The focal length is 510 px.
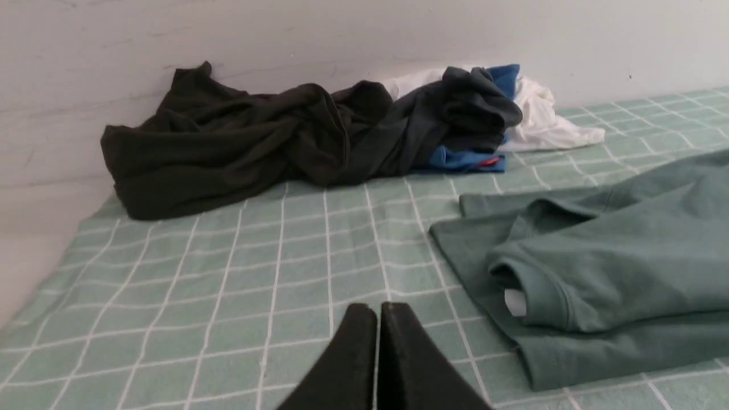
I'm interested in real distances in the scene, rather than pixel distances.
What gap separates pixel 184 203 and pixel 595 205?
17.28 inches

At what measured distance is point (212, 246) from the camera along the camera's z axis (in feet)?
1.718

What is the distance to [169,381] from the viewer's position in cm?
35.8

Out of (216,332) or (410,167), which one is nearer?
(216,332)

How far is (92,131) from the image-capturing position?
777 mm

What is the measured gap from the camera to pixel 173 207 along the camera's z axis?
0.597m

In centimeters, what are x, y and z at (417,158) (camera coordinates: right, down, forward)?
(6.3, -5.6, 61.5)

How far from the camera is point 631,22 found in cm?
73.1

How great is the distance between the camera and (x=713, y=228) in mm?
399

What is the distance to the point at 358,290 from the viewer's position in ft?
1.394

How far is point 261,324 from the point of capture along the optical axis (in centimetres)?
40.2

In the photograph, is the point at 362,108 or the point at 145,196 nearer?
the point at 145,196

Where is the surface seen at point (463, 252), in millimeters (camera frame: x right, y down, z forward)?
(87, 42, 451)

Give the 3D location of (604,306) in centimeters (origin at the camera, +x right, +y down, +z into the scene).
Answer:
(15.3, 6.5, 32.9)

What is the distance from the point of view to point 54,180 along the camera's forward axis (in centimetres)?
80.9

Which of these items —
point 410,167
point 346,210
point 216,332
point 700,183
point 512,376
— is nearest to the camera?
point 512,376

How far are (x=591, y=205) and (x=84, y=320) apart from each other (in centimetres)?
45.9

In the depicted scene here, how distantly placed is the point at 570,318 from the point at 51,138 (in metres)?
0.771

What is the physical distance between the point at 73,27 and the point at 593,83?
740 millimetres

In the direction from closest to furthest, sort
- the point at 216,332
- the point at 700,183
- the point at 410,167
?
1. the point at 216,332
2. the point at 700,183
3. the point at 410,167

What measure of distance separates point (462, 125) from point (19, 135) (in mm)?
650

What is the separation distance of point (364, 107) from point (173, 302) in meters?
0.379
